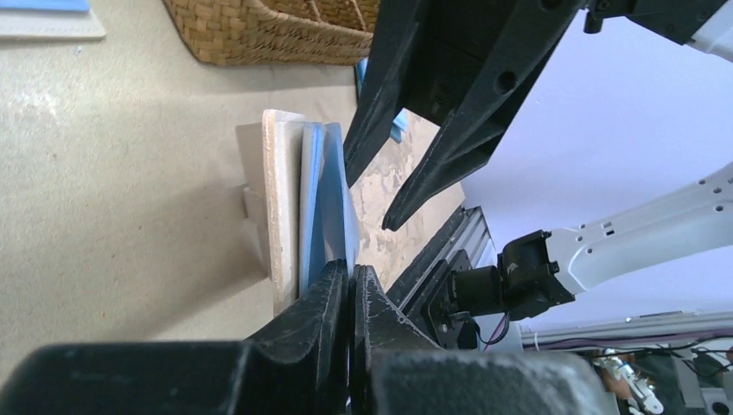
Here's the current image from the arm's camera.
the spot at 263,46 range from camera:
267 millimeters
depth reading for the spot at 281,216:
107 millimeters
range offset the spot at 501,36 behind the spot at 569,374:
119 millimeters
